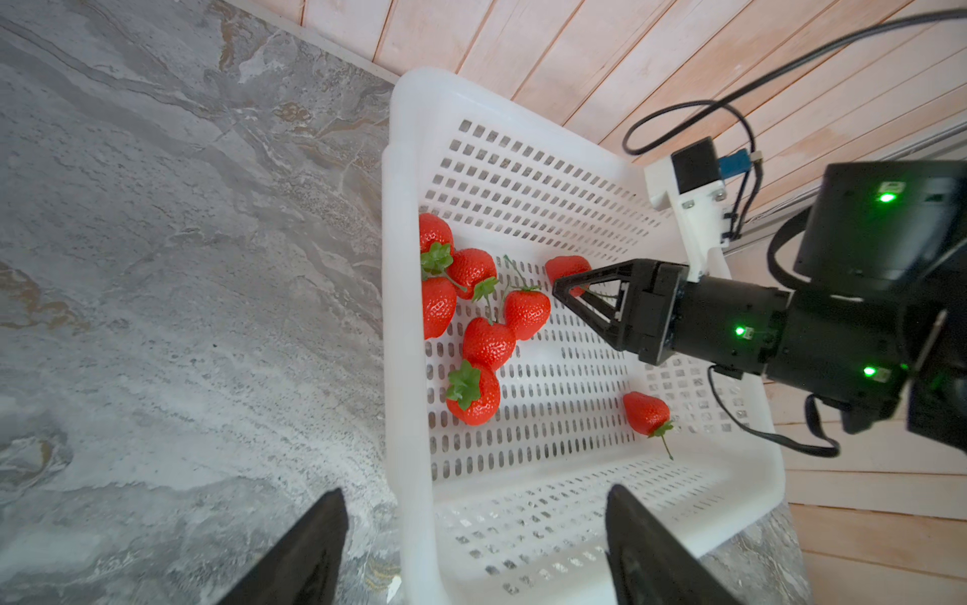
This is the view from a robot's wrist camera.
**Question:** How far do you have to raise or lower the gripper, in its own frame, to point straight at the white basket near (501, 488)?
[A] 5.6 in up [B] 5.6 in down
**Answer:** B

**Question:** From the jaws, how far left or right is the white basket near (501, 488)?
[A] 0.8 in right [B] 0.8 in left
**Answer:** A

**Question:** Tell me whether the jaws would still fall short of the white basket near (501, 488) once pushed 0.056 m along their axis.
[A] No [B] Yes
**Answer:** B

